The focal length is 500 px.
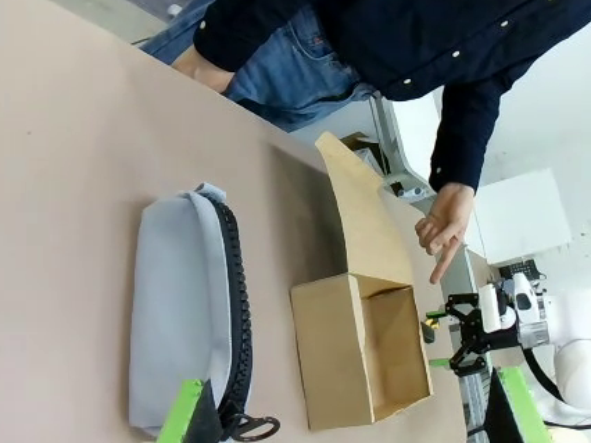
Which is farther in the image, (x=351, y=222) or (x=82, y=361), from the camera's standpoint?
(x=351, y=222)

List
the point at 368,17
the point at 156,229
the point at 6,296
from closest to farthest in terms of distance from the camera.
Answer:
the point at 6,296 → the point at 156,229 → the point at 368,17

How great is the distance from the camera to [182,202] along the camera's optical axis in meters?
0.42

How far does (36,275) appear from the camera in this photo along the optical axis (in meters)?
0.34

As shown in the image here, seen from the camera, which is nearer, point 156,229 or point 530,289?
point 156,229

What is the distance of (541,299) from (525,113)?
8.242 feet

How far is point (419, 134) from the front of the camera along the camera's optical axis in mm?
1488

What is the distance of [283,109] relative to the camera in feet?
2.82

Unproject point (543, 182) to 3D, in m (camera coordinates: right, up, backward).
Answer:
(1.199, 0.193, -2.232)

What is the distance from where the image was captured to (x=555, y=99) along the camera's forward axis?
2755 mm

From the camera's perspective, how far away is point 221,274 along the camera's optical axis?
389 millimetres

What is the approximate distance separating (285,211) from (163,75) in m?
0.25

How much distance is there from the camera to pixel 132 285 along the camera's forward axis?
423 millimetres

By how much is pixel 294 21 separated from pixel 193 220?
449mm

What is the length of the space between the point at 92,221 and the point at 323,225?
41.8 centimetres

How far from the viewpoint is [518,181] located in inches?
91.15

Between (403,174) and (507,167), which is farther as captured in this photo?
(507,167)

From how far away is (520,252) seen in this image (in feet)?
7.55

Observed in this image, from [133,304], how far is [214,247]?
0.09m

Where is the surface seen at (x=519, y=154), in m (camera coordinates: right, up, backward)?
(1.641, 0.496, -3.421)

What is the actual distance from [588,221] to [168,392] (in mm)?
3486

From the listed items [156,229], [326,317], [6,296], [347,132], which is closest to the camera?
[6,296]

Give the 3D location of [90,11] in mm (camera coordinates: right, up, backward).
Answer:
(-736, 748, -1592)
